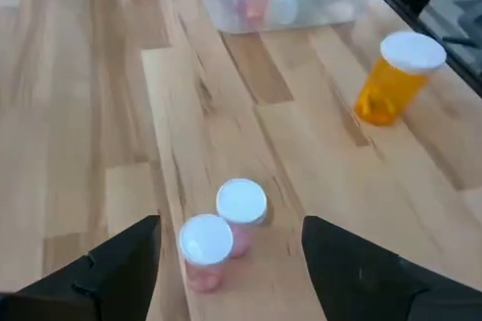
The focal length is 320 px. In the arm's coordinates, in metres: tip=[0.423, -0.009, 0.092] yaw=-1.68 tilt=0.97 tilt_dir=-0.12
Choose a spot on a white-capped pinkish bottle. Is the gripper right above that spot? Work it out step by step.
White-capped pinkish bottle: at (205, 237)
Going straight down, the gripper lands at: (224, 309)
Gap right in the picture ≈ -0.011 m
Gap up in the picture ≈ 0.022 m
Picture right, in the arm's axes = (cos(yaw), sin(yaw)) = (cos(-1.68), sin(-1.68)) = (-0.109, -0.994)
Picture up, in the arm's axes = (-sin(yaw), cos(yaw)) = (0.994, -0.109)
Move = gap right × picture right + gap up × picture up = -0.011 × (-0.109, -0.994) + 0.022 × (0.994, -0.109) = (0.023, 0.009) m
New position = tip + move = (0.423, -0.009) + (0.023, 0.009) = (0.446, 0.000) m
Length of the move = √(0.023² + 0.009²) = 0.025 m
Lined up (within 0.02 m)? 0.025 ≥ 0.02, so no
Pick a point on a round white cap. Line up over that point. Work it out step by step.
Round white cap: at (241, 197)
Going straight down, the gripper lands at: (224, 309)
Gap right in the picture ≈ 0.010 m
Gap up in the picture ≈ 0.054 m
Picture right, in the arm's axes = (cos(yaw), sin(yaw)) = (cos(-1.68), sin(-1.68)) = (-0.109, -0.994)
Picture up, in the arm's axes = (-sin(yaw), cos(yaw)) = (0.994, -0.109)
Move = gap right × picture right + gap up × picture up = 0.010 × (-0.109, -0.994) + 0.054 × (0.994, -0.109) = (0.053, -0.016) m
New position = tip + move = (0.423, -0.009) + (0.053, -0.016) = (0.476, -0.025) m
Length of the move = √(0.053² + (-0.016)²) = 0.055 m
Lined up already (within 0.02 m)? 0.055 ≥ 0.02, so no
